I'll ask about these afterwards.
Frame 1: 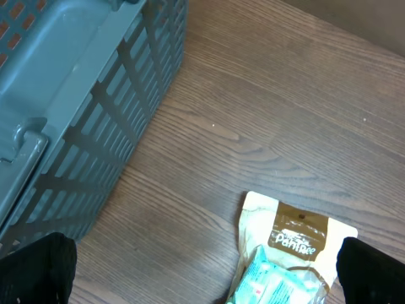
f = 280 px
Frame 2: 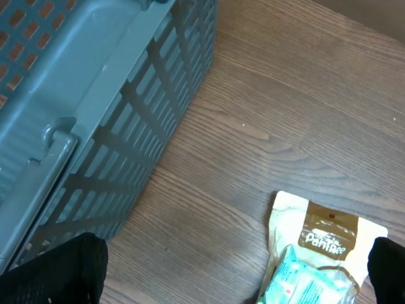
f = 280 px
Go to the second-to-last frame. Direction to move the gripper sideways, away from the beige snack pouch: left.
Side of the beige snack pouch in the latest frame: right.
